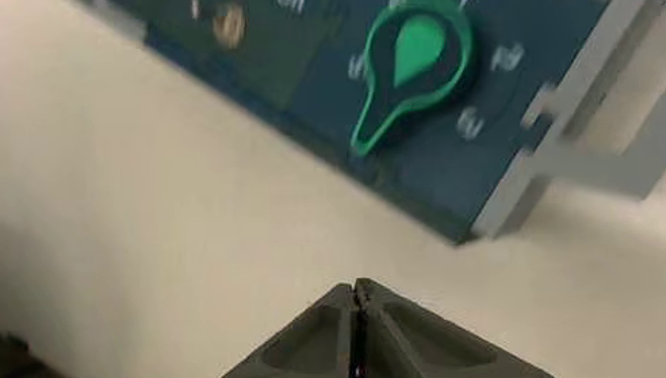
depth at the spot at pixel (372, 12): 0.252 m
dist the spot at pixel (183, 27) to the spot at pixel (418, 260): 0.178 m
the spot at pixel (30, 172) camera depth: 0.468 m
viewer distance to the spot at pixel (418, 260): 0.323 m
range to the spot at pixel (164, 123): 0.406 m
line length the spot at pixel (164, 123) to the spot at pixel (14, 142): 0.165 m
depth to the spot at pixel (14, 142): 0.478 m
